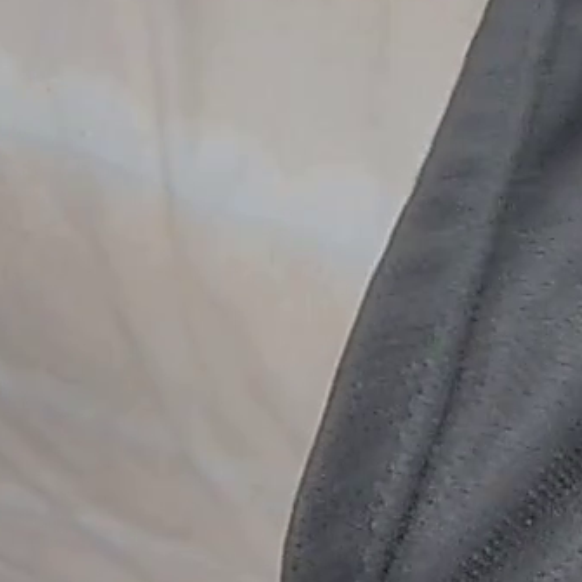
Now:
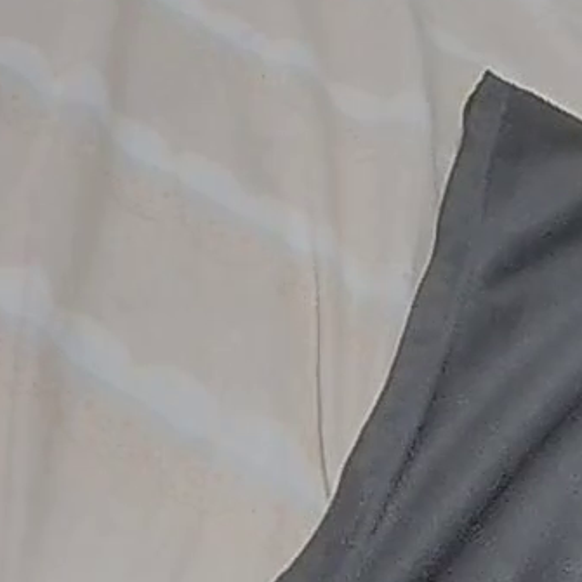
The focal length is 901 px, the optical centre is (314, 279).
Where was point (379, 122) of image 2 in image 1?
out of view
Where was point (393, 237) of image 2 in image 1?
out of view
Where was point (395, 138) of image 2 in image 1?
out of view
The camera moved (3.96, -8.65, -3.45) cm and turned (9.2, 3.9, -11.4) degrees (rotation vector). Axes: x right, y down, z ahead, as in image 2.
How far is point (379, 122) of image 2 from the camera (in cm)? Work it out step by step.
Match in image 1: out of view, so can't triangulate
Depth: about 33.6 cm
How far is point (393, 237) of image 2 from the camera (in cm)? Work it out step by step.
Match in image 1: out of view, so can't triangulate
Depth: about 30.3 cm
